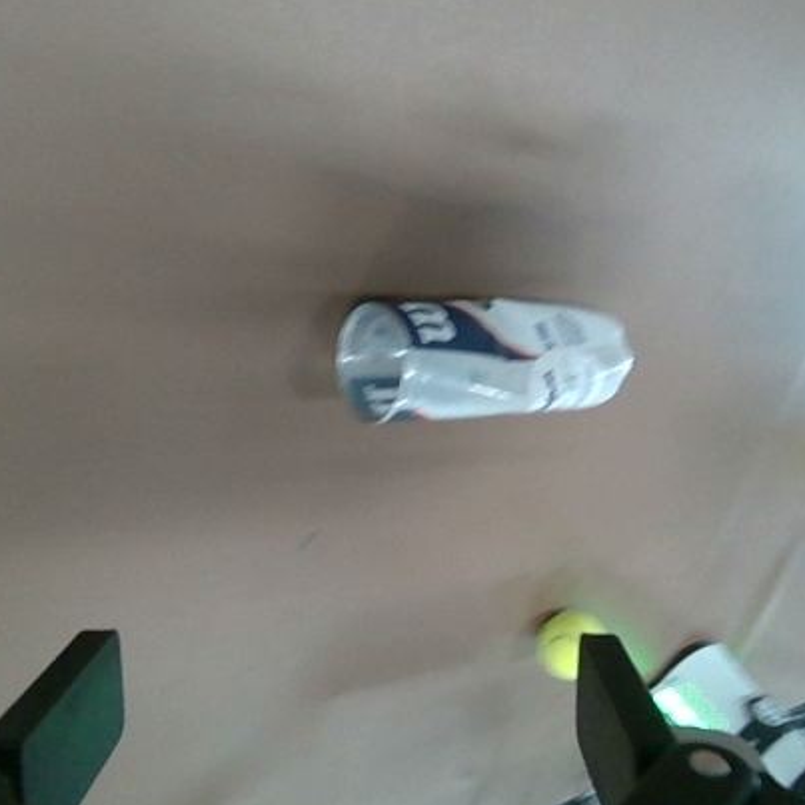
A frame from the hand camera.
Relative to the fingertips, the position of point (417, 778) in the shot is lower.
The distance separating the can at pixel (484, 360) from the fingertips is 352 millimetres.
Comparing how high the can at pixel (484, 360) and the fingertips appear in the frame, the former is higher.
